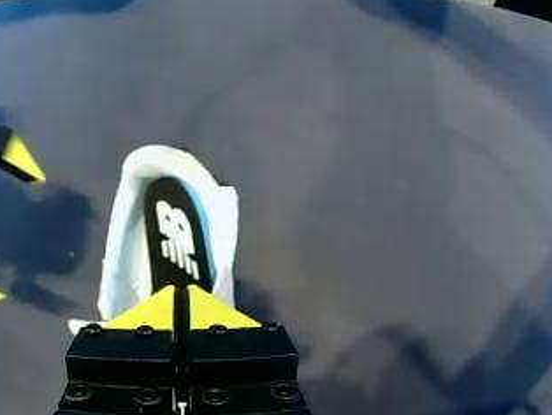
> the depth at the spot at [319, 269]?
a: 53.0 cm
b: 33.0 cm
b
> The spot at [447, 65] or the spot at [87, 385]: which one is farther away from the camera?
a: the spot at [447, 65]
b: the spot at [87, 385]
a
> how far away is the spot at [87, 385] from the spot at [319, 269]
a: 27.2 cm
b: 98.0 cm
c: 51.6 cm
a
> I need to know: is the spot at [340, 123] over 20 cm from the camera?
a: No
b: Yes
b
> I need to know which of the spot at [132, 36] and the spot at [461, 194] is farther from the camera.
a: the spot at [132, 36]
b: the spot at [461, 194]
a
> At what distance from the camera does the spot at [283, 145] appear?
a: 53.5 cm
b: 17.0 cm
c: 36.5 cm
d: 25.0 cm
c
